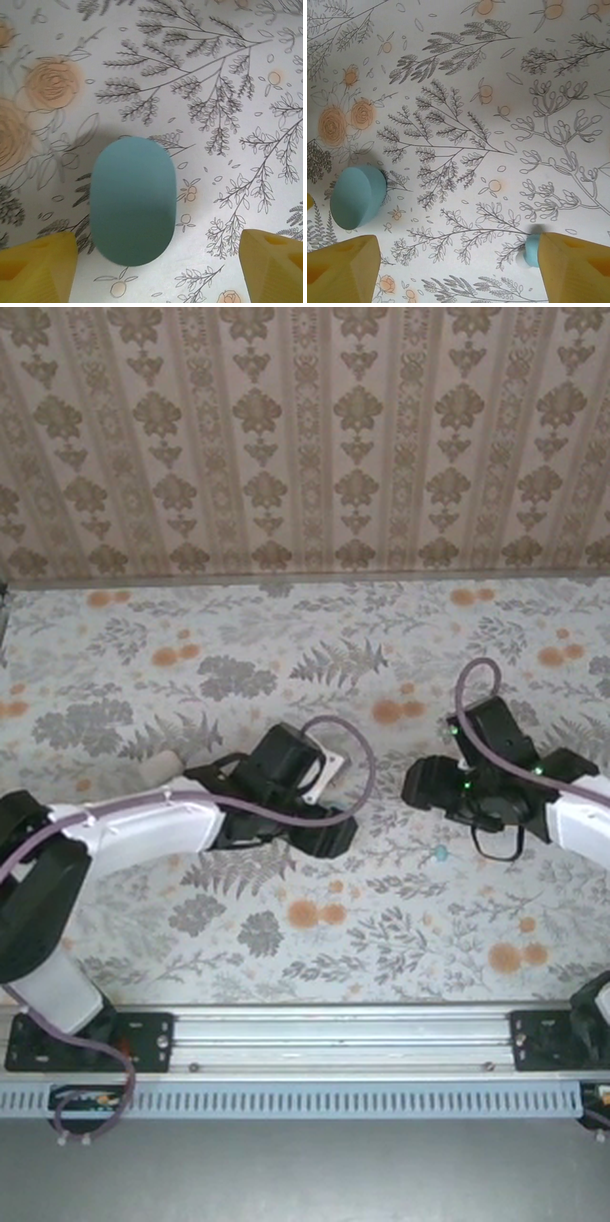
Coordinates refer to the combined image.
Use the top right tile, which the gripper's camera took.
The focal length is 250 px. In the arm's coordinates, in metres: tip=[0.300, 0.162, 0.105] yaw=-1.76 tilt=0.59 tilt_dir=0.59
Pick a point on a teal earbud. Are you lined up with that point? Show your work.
Teal earbud: pixel (529, 249)
Spot straight below the gripper: (512, 196)
Offset right in the image ≈ 0.013 m
Offset up in the image ≈ -0.033 m
Image right, in the arm's axes = (cos(yaw), sin(yaw)) = (cos(-1.76), sin(-1.76)) = (-0.188, -0.982)
Image up, in the arm's axes = (-sin(yaw), cos(yaw)) = (0.982, -0.188)
Move = offset right · image right + offset up · image up = 0.013 · (-0.188, -0.982) + (-0.033) · (0.982, -0.188) = (-0.035, -0.007) m
Target = tip + move = (0.300, 0.162) + (-0.035, -0.007) = (0.265, 0.155) m
Length of the move = √((-0.035)² + (-0.007)²) = 0.036 m
Lined up (within 0.02 m)? 0.036 ≥ 0.02, so no
